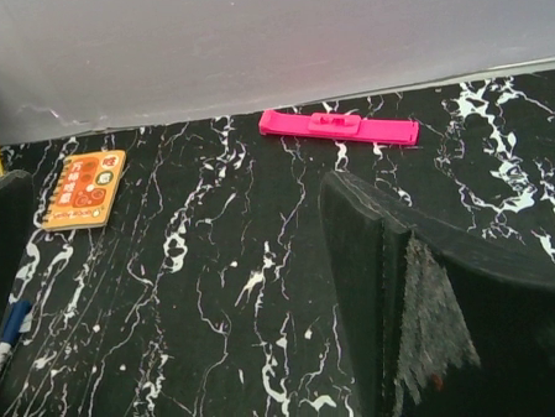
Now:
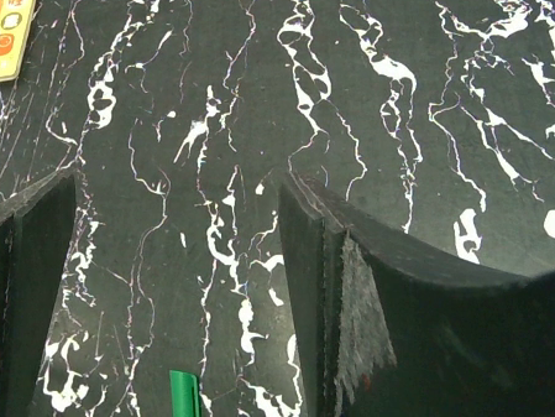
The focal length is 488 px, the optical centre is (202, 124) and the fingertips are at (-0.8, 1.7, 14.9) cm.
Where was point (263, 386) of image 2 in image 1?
out of view
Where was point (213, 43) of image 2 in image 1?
[269, 206]
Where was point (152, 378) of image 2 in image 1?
out of view
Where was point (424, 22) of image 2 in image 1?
[446, 196]
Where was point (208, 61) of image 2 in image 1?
[265, 220]
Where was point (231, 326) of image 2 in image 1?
out of view
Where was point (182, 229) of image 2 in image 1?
[240, 366]
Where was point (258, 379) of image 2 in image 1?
out of view
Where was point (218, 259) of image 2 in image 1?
[271, 396]
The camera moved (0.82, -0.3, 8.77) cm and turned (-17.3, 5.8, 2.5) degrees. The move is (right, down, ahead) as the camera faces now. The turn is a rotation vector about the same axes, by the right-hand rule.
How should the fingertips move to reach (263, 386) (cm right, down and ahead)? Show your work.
In image 1: out of view, so can't triangulate
Depth ≈ 26.4 cm
Right of the camera ≈ 3.4 cm
Down from the camera ≈ 14.3 cm
From the fingertips = (right, down, depth) - fingertips = (3.4, 14.3, 26.4) - (-0.8, 1.7, 14.9) = (4.2, 12.6, 11.5) cm
Would closing now pinch that exact spot? no
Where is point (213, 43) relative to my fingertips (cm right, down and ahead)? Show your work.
In image 1: (269, 206)
Lens distortion: small
With the camera's turn undone = (269, 206) rotated by (17.3, -5.8, -2.5) degrees = (219, 55)
Disparity in y = 55 - 43 = 12 px
Pixels from centre = 55 - 124 = -69 px
Depth = (focal length · move down - pixels from centre · move ahead) / disparity = (488 · (-0.3) - (-69) · 8.77) / 12 = (-146.4 - (-605.13)) / 12 = 458.73 / 12 = 38.2 cm
Right of the camera = (x - centre x) · depth / focal length = (213 - 202) · 38.2 / 488 = 0.9 cm
Down from the camera = (y - centre y) · depth / focal length = (43 - 124) · 38.2 / 488 = -6.3 cm
From the fingertips = (right, down, depth) - fingertips = (0.9, -6.3, 38.2) - (-0.8, 1.7, 14.9) = (1.7, -8.0, 23.3) cm
Would closing now pinch that exact spot? no
